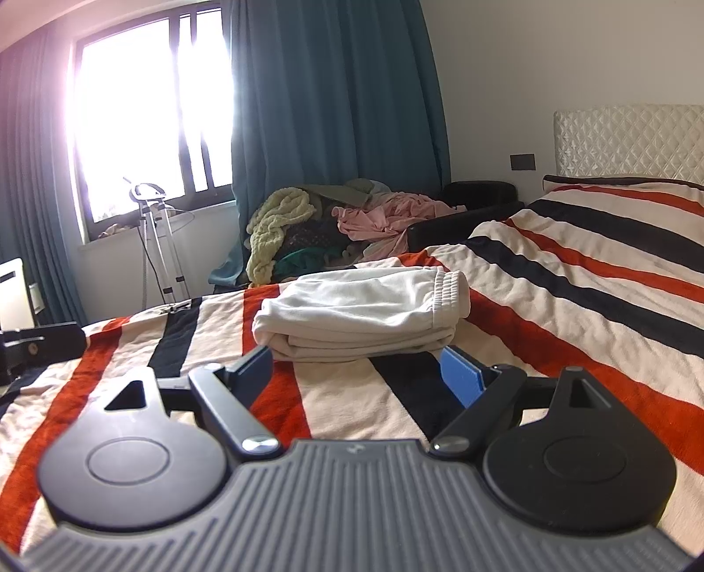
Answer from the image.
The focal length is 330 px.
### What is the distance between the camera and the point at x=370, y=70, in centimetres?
roughly 178.1 centimetres

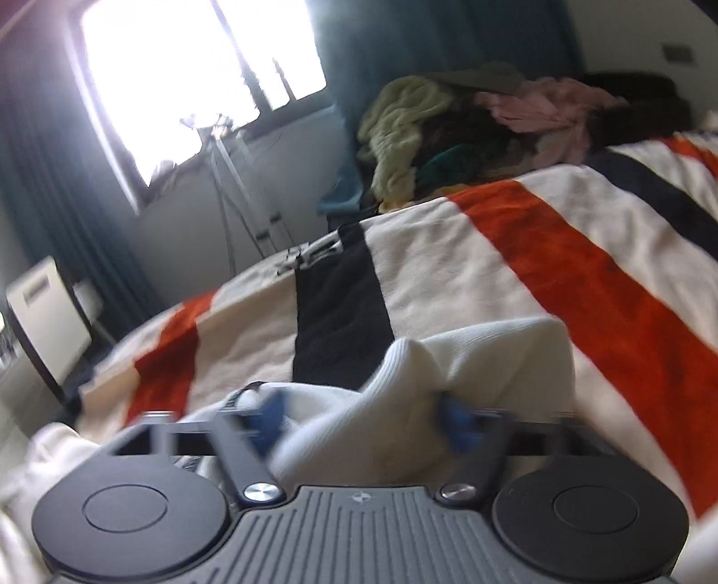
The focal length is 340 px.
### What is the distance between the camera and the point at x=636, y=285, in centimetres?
roughly 20.0 centimetres

